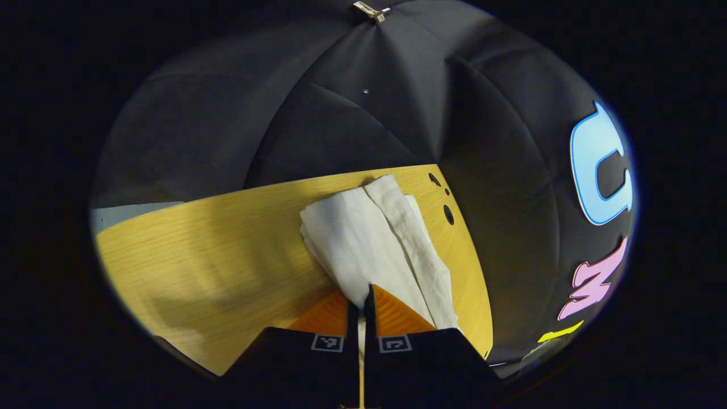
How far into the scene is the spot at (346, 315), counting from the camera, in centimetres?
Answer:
Depth: 8.5 cm.
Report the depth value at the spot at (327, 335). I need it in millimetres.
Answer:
It's 60 mm away.
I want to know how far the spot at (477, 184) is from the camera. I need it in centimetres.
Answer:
That's 43.0 cm.
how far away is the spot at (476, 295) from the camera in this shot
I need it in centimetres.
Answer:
It's roughly 38.0 cm from the lens.
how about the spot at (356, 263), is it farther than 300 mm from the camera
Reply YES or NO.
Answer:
NO
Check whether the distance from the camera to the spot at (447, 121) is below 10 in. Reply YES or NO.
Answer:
NO
